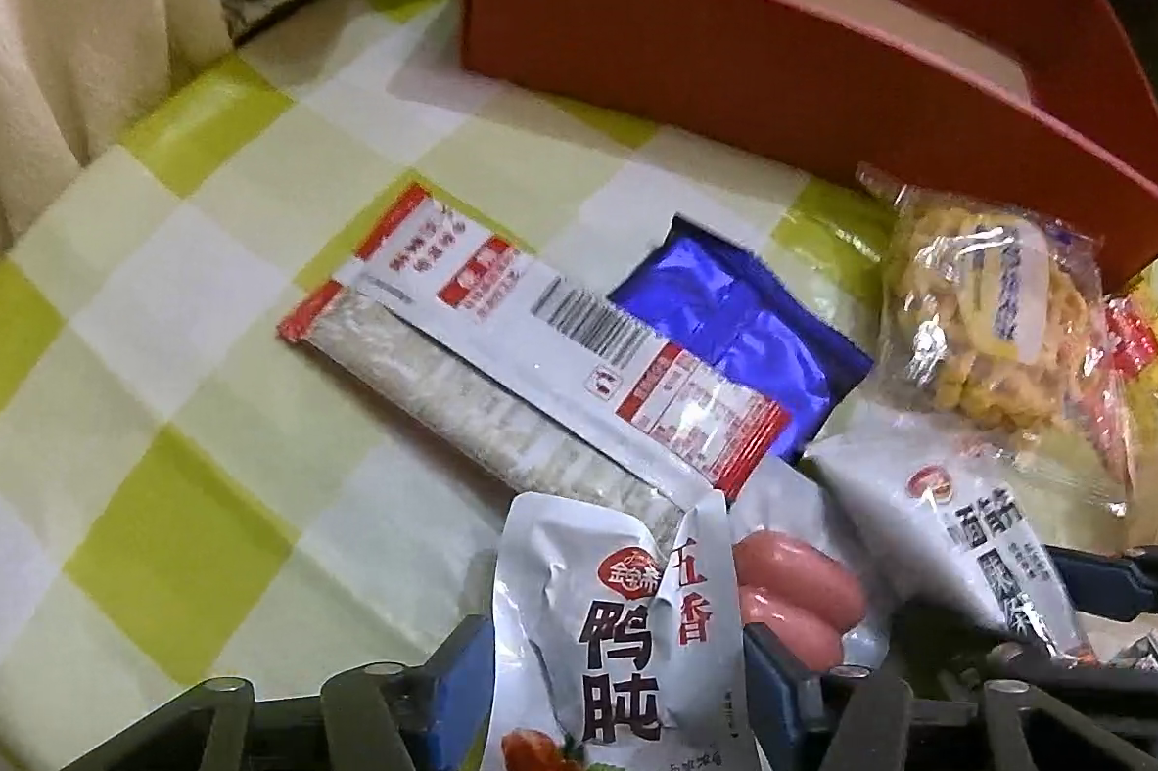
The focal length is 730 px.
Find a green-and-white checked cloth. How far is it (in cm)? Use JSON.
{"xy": [120, 499], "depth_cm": 17.3}
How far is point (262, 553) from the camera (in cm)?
17.9
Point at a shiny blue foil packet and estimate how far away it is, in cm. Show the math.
Pixel: (702, 292)
Opposite edges: (650, 253), (829, 411)
Size in the image = sqrt((829 - 650)**2 + (411 - 253)**2) = 239 px
Real size ~ 7.1 cm
Distance = focal length * real size / size in the image = 730 * 7.1 / 239 = 21.7 cm
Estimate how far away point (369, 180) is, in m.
0.215
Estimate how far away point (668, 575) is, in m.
0.152
